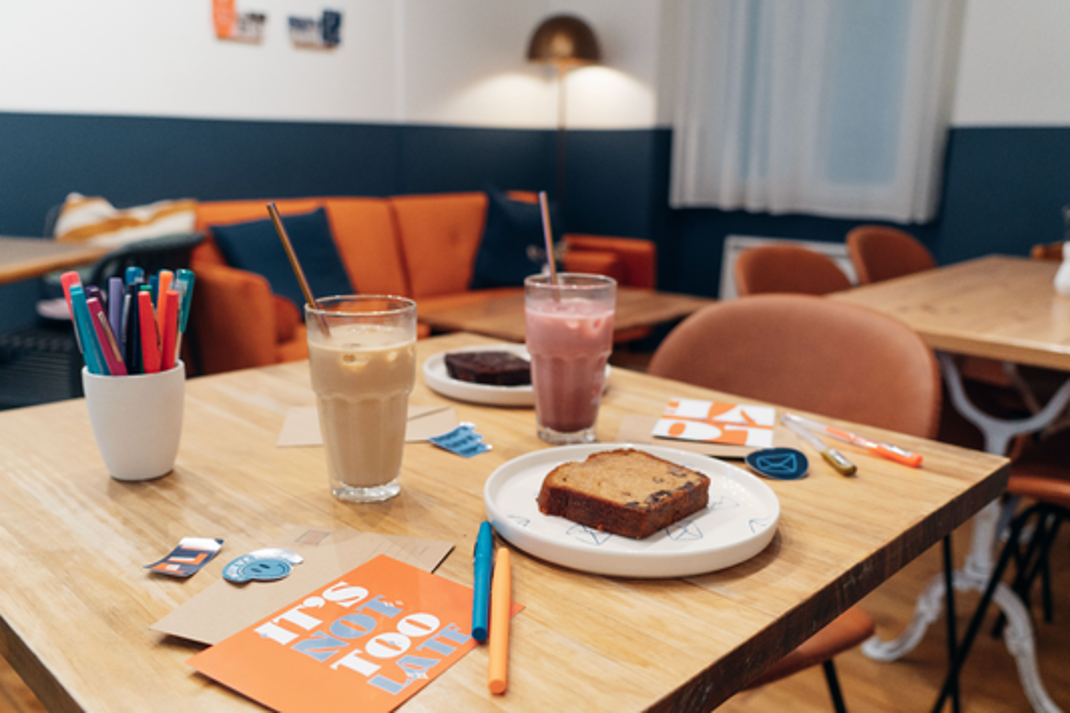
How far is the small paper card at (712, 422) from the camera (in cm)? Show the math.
Opposite edges: (656, 423), (773, 434)
Actual size across the view: about 13.4 cm
Apparent size = sqrt((773 - 656)^2 + (434 - 423)^2) = 118 px
Focal length: about 830 px
Distance from the camera = focal length * actual size / apparent size = 830 * 13.4 / 118 = 94.3 cm
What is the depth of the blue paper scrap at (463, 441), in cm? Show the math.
Opposite edges: (428, 438), (491, 447)
Actual size across the view: about 6.8 cm
Apparent size = sqrt((491 - 428)^2 + (447 - 438)^2) = 64 px
Distance from the camera = focal length * actual size / apparent size = 830 * 6.8 / 64 = 88.2 cm
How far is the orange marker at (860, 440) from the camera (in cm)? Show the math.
Opposite edges: (781, 416), (922, 462)
Actual size across the view: about 15.4 cm
Apparent size = sqrt((922 - 781)^2 + (462 - 416)^2) = 148 px
Distance from the camera = focal length * actual size / apparent size = 830 * 15.4 / 148 = 86.4 cm
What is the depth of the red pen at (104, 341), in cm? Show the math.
Opposite edges: (89, 298), (120, 375)
Actual size across the view: about 7.3 cm
Apparent size = sqrt((120 - 89)^2 + (375 - 298)^2) = 83 px
Distance from the camera = focal length * actual size / apparent size = 830 * 7.3 / 83 = 73.0 cm
